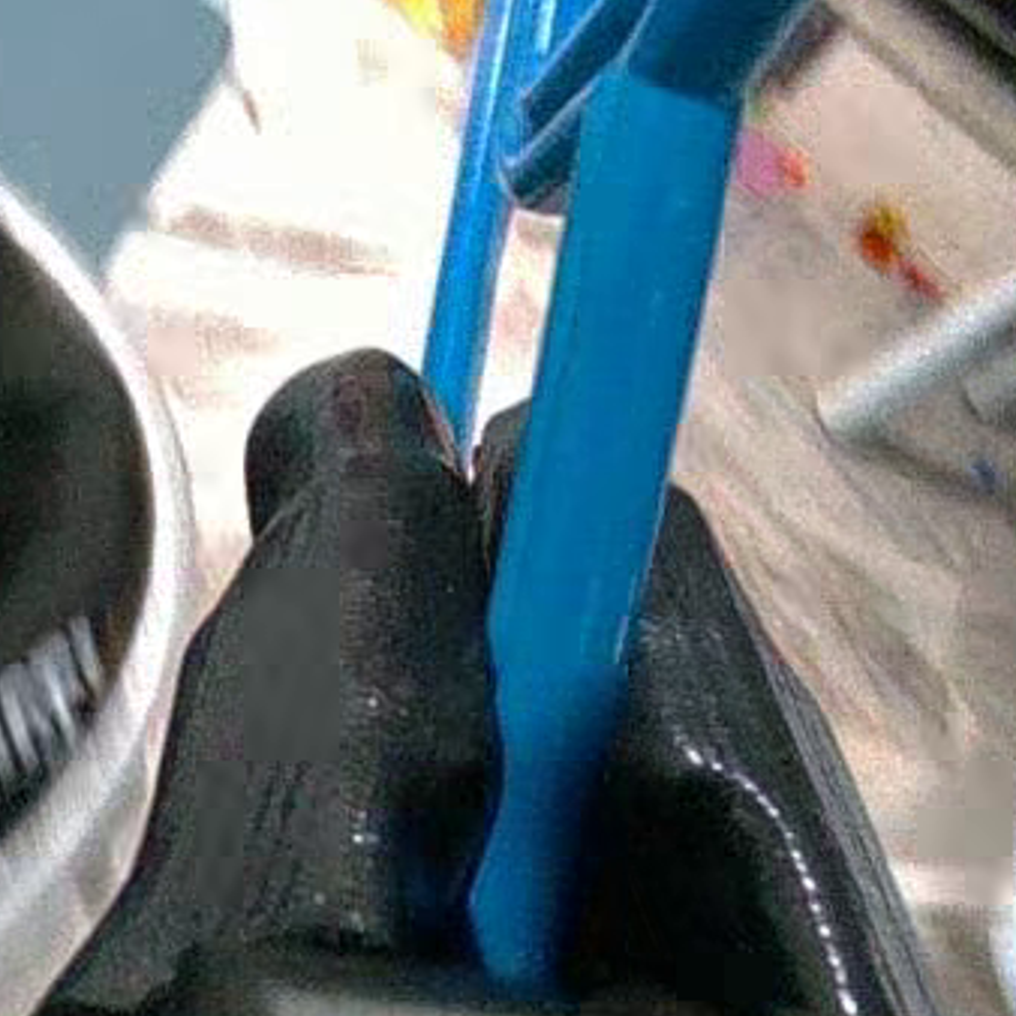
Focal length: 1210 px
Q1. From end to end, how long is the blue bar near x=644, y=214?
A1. I'd put the blue bar near x=644, y=214 at 4.6 centimetres.

